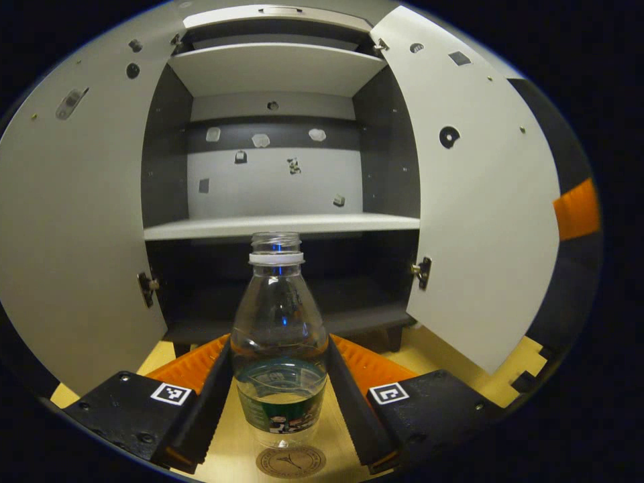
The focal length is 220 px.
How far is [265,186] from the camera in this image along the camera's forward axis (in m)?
0.525

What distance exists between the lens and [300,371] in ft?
0.333

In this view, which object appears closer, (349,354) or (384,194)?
(349,354)

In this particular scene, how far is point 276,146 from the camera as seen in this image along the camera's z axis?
0.512 metres

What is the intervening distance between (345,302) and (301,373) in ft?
1.111

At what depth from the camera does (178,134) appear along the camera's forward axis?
0.363m

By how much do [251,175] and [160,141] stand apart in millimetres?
260

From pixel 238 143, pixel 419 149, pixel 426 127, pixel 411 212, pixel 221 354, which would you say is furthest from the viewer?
pixel 238 143

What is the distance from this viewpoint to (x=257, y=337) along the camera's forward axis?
0.102 m

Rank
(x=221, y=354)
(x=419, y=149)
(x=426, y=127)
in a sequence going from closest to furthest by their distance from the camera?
1. (x=221, y=354)
2. (x=426, y=127)
3. (x=419, y=149)

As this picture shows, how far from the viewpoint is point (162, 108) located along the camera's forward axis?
10.02 inches

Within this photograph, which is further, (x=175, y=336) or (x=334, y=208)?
(x=334, y=208)

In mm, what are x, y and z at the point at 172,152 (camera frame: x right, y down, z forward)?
(-315, -229, 346)

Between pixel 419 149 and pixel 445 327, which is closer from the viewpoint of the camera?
pixel 445 327

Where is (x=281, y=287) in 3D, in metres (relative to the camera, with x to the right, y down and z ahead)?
(-0.021, 0.028, 0.112)

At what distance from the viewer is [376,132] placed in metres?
0.469

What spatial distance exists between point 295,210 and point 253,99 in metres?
0.400

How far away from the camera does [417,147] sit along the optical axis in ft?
1.078

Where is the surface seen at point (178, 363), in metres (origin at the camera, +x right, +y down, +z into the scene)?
(-0.077, 0.081, 0.082)

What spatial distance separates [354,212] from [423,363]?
485mm

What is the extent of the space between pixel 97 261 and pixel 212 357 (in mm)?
173

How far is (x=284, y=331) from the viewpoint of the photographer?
0.344ft

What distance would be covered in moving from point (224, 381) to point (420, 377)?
108 millimetres
